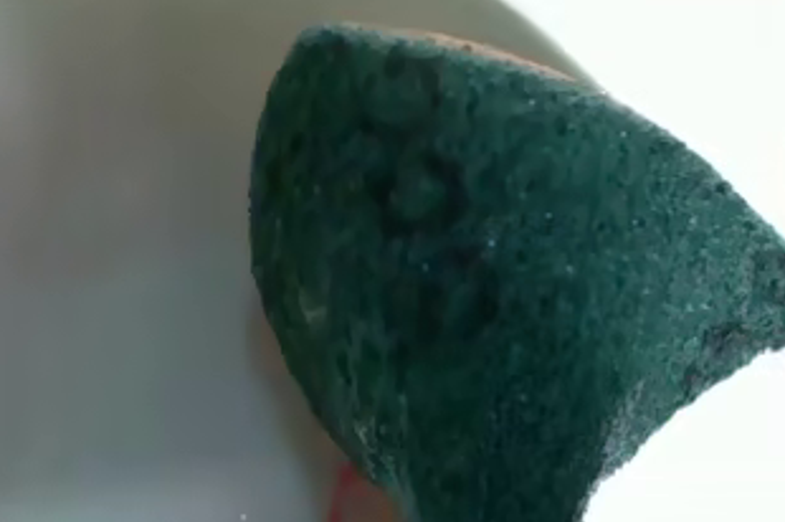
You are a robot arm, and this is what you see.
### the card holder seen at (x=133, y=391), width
No card holder in this image

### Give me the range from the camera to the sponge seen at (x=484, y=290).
Approximately 77 mm

